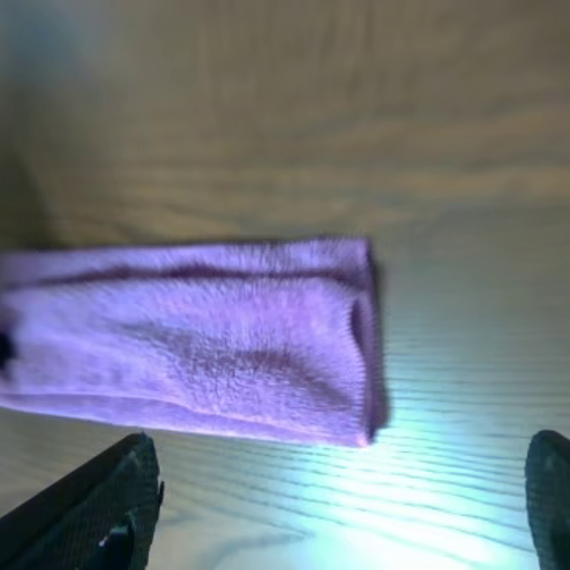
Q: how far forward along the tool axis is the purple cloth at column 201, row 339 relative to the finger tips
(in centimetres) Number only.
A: 20.5
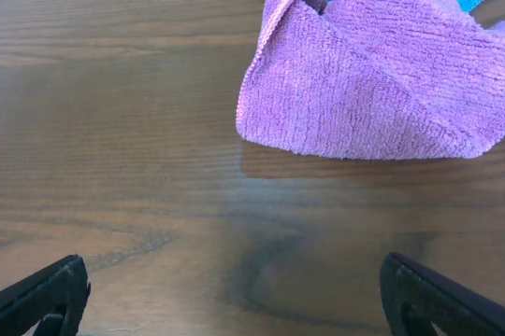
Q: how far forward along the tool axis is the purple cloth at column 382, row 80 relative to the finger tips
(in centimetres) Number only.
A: 10.8
